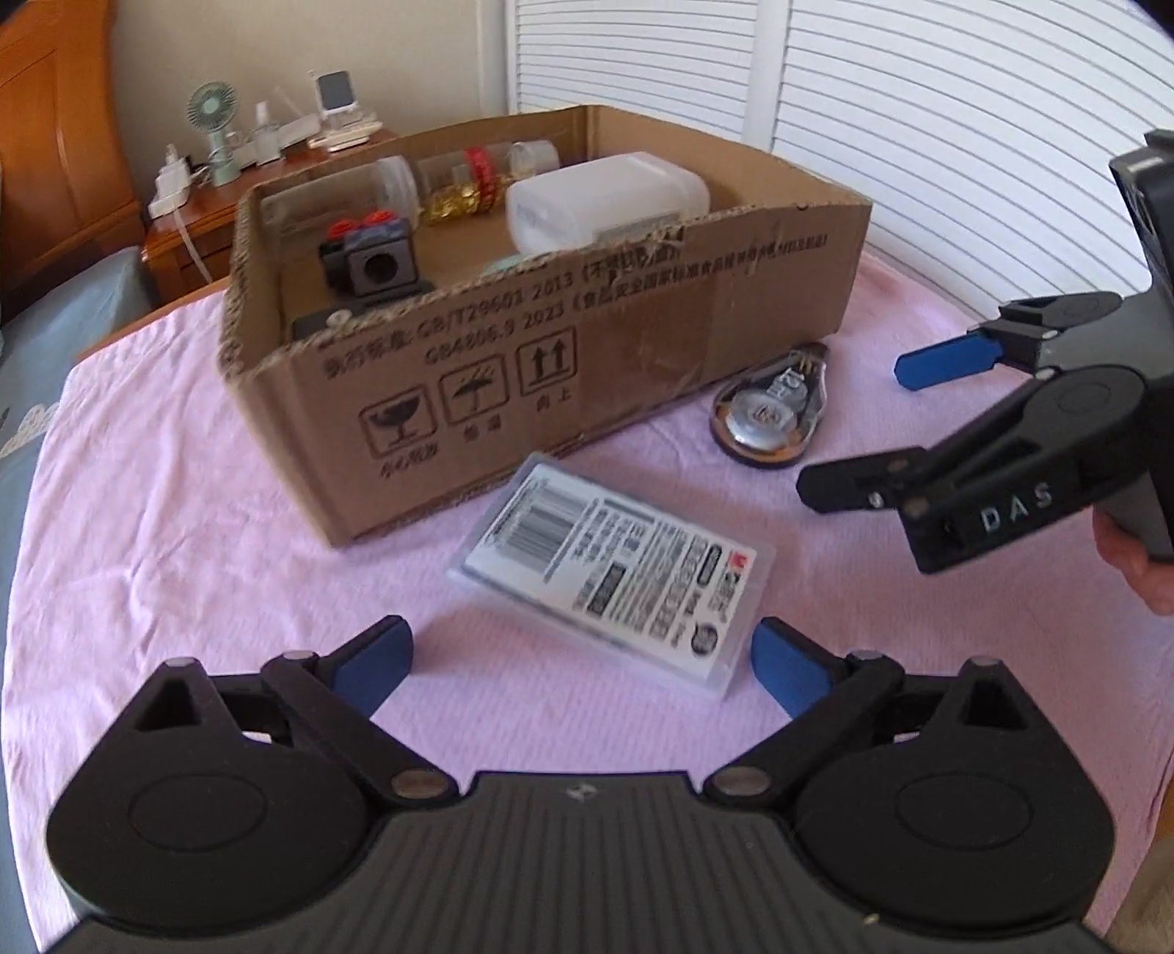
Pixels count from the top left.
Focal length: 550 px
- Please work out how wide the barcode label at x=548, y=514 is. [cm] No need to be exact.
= 2
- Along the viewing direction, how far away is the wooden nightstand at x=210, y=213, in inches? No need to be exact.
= 24
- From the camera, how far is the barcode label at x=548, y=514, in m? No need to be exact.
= 0.17
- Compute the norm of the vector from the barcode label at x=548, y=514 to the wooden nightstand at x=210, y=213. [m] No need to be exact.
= 0.82
